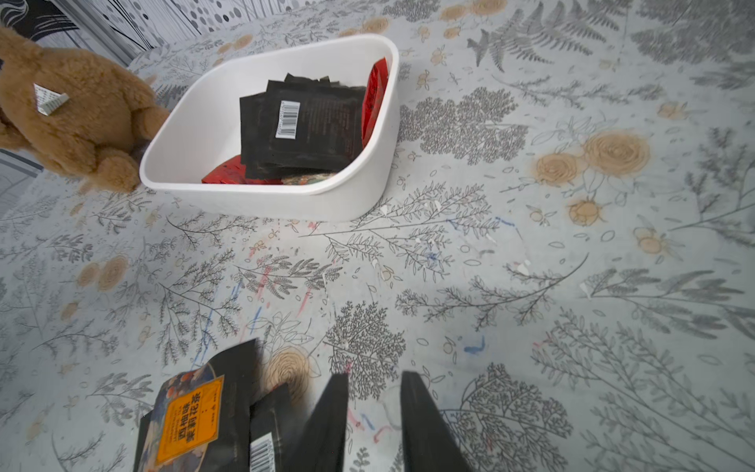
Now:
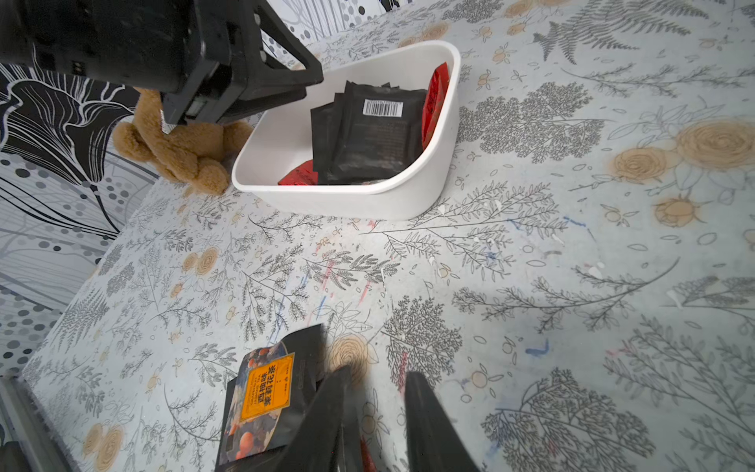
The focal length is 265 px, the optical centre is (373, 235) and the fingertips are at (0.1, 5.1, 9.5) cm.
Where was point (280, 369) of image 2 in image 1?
[206, 396]
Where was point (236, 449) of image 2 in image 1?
out of view
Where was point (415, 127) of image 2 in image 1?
[354, 123]
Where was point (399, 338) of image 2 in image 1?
[342, 347]
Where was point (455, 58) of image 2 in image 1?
[393, 55]
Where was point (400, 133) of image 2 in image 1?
[340, 129]
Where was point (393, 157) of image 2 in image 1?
[333, 154]
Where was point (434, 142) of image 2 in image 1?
[374, 140]
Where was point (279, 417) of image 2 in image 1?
[205, 454]
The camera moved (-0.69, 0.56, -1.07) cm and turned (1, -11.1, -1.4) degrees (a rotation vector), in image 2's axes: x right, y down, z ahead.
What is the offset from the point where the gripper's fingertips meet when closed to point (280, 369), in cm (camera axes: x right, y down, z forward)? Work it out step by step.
Match in image 1: (206, 396)
Lens distortion: small
Corrected for the turn = (206, 396) rotated by (-1, 11.1, 1.4) degrees = (266, 383)
Parallax in x = 266 - 280 = -14 px
Pixels from centre = 266 - 373 = -107 px
Depth = (focal length * move right - pixels from centre * move ahead) / parallax = (265 * (-0.69) - (-107) * (-1.07)) / (-14) = (-182.85 - 114.49) / (-14) = -297.34 / (-14) = 21.2 cm
Right of the camera: about -7.5 cm
Down from the camera: about 10.0 cm
Offset = (right, down, depth) - fingertips = (-7.5, 10.0, 21.2) - (0.1, 5.1, 9.5) = (-7.6, 4.9, 11.7) cm
Between the fingers? no
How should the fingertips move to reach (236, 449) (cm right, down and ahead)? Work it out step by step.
Match in image 1: out of view, so can't triangulate
Depth: about 19.8 cm
Right of the camera: about -10.3 cm
Down from the camera: about 15.0 cm
Offset = (right, down, depth) - fingertips = (-10.3, 15.0, 19.8) - (0.1, 5.1, 9.5) = (-10.4, 9.9, 10.3) cm
Between the fingers? no
